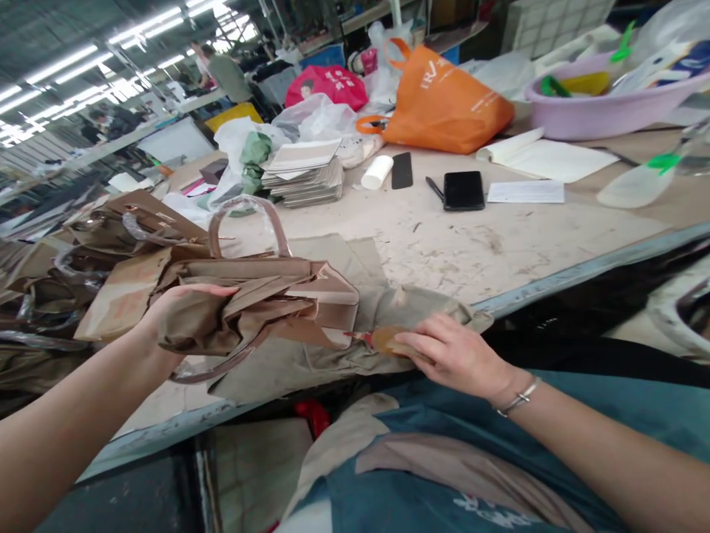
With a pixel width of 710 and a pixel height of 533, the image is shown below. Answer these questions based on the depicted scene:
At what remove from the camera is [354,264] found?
48.6 cm

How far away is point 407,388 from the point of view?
0.447m

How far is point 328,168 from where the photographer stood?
27.17 inches

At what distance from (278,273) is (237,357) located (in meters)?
0.123

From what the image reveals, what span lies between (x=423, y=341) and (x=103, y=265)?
0.739 meters

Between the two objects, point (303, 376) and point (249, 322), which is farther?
point (303, 376)

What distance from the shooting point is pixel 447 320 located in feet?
0.865

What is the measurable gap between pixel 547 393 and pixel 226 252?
0.753 m

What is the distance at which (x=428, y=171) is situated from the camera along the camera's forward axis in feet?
2.065

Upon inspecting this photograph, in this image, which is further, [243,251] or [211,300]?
[243,251]

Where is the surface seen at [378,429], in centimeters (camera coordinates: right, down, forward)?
(3.8, 35.6, 36.6)

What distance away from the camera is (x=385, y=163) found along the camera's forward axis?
65.7 centimetres

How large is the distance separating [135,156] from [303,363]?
5.902 metres

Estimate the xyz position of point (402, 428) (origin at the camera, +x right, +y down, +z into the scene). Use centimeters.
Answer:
(7.6, 34.6, 36.1)

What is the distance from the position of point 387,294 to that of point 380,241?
175 mm

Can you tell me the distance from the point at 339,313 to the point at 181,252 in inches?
17.46

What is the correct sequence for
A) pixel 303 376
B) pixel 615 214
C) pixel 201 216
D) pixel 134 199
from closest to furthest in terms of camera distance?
pixel 303 376, pixel 615 214, pixel 134 199, pixel 201 216

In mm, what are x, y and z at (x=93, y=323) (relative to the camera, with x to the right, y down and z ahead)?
(-485, 139, 387)

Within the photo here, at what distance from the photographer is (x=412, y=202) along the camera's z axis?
575 mm

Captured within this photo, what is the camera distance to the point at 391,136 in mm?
724

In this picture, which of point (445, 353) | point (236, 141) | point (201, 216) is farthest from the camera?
point (201, 216)

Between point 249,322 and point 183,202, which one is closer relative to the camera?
point 249,322

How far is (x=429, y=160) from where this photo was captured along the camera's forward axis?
667mm
